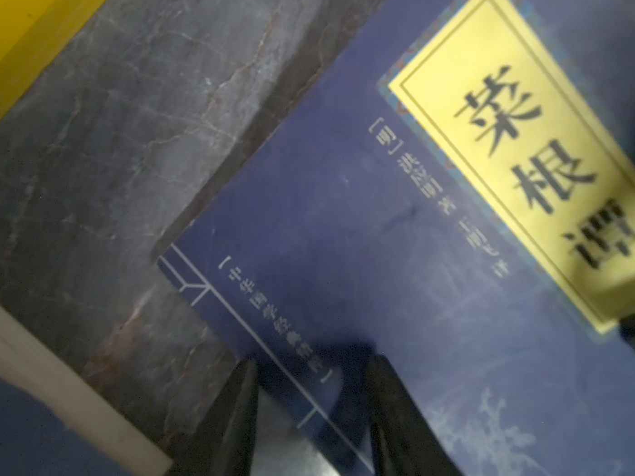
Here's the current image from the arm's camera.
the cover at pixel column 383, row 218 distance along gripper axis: 1.6cm.
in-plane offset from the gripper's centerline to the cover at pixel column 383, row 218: 2.3cm to the right, then 4.4cm up.
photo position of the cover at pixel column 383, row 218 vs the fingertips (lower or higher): Higher.
